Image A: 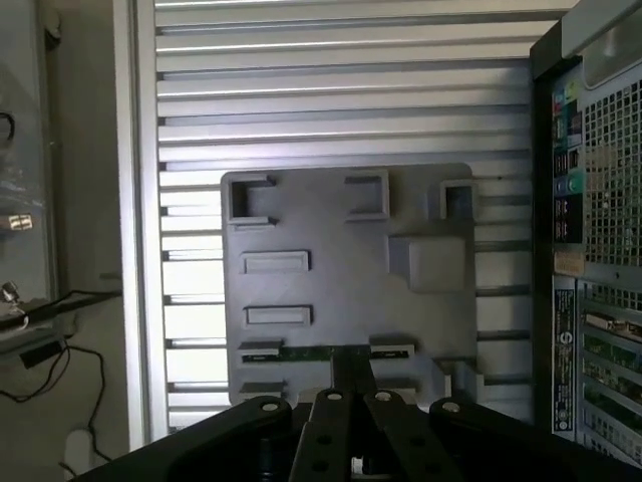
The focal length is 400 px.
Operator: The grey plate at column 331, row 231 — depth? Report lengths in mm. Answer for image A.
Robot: 339 millimeters
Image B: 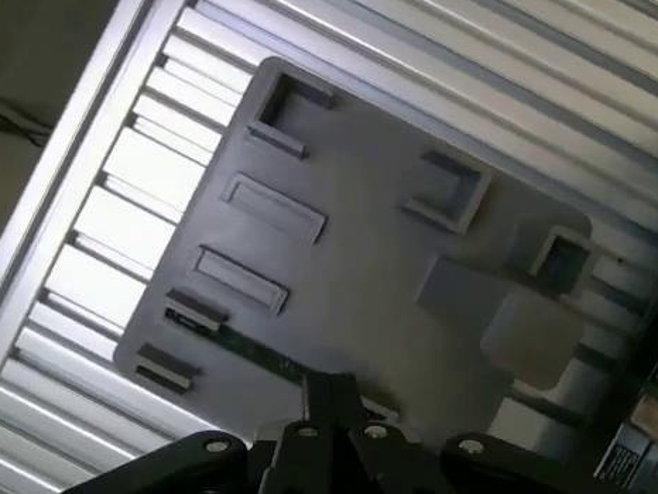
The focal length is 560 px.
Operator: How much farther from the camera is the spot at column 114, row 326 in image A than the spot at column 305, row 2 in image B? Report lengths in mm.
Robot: 896 millimeters
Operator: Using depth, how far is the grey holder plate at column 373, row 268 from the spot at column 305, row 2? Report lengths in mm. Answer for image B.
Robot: 164 millimeters
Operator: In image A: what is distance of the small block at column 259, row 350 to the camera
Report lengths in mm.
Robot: 322 millimeters
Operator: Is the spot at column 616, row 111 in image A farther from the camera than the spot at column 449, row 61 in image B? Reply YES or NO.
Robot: NO
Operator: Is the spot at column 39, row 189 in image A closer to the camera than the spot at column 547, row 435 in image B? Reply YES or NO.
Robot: NO
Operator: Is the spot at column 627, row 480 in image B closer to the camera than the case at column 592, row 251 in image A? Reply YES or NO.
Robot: NO
